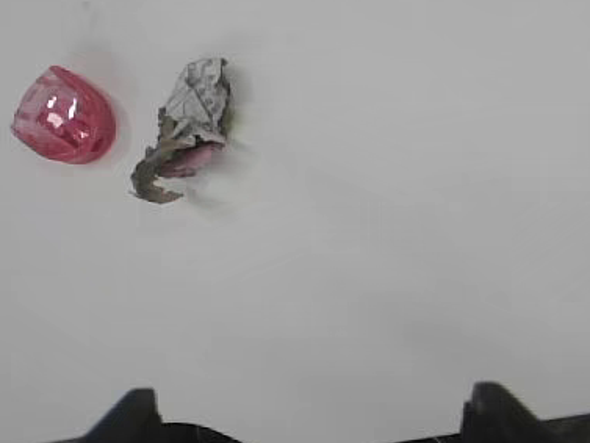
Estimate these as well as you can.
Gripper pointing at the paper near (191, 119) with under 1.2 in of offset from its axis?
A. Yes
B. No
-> B. No
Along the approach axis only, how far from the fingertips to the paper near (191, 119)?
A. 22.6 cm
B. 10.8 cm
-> A. 22.6 cm
